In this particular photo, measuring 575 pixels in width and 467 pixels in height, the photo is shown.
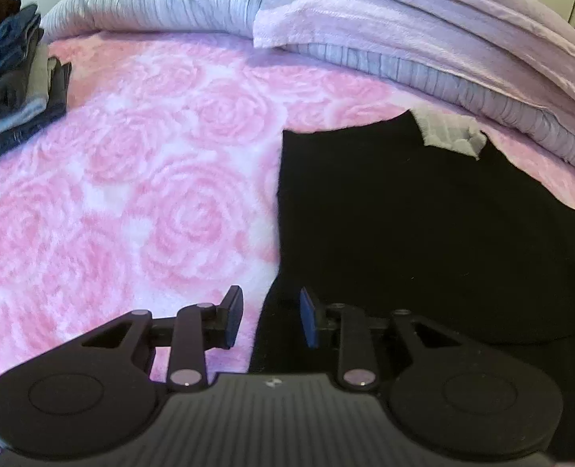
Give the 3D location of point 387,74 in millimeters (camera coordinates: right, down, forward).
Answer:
(158, -247, 403)

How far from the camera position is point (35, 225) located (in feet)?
0.666

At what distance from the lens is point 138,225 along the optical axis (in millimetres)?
219

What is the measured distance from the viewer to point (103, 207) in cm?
22.5

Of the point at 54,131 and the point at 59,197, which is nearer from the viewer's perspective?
the point at 59,197

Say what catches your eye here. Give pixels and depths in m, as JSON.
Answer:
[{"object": "garment", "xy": [421, 227], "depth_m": 0.252}, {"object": "heaped bedding", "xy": [401, 41], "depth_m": 0.350}, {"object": "bed", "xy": [142, 207], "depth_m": 0.230}]

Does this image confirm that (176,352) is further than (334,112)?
No

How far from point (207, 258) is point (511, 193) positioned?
0.365 metres

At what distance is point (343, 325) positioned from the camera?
91mm

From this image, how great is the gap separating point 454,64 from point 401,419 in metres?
0.482

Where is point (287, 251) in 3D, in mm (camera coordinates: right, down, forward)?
(0, 13, 219)

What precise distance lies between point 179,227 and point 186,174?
2.33 inches

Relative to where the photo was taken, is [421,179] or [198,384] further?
[421,179]

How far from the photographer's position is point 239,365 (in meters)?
0.168

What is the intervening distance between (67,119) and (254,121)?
0.255 metres

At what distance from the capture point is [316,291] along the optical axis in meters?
0.202

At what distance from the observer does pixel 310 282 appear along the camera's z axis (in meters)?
0.206

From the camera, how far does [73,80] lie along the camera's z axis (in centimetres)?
36.0
